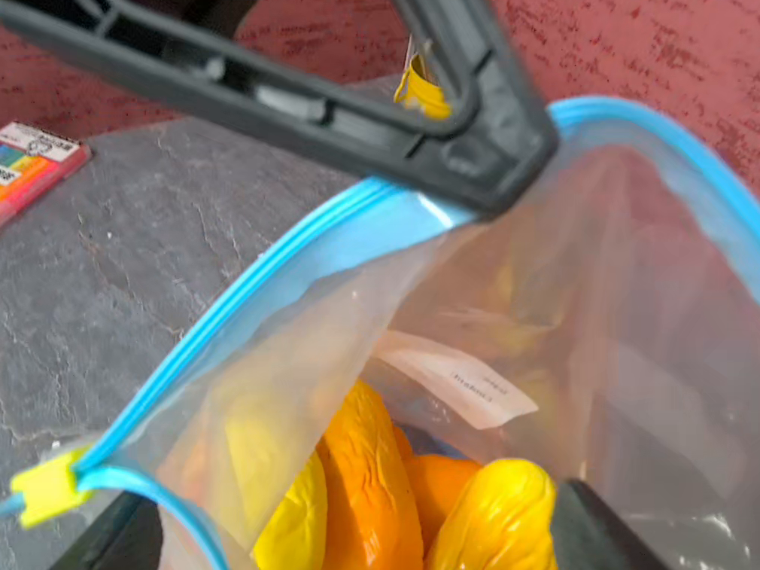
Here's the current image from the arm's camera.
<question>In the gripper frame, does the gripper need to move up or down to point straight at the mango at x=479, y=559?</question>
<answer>down</answer>
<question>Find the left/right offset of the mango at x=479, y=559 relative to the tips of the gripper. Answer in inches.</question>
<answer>right by 1.9 inches</answer>
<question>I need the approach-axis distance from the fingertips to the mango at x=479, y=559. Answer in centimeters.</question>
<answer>6.4 centimeters</answer>
